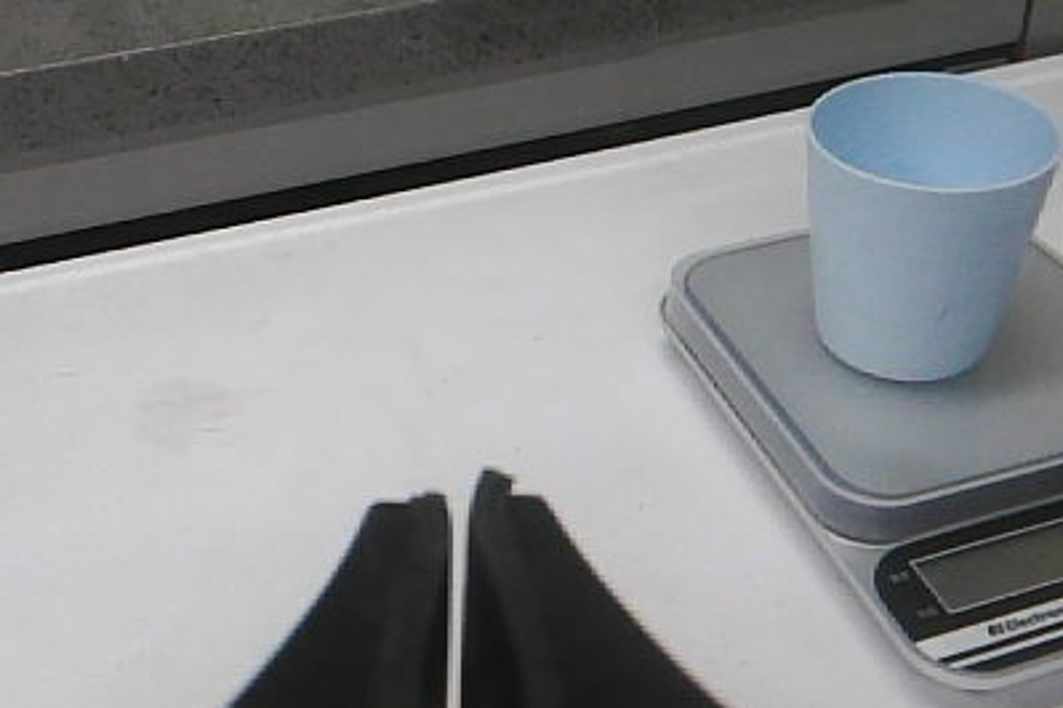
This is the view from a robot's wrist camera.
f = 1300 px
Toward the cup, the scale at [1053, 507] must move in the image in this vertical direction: up.
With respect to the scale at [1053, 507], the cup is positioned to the left in the frame.
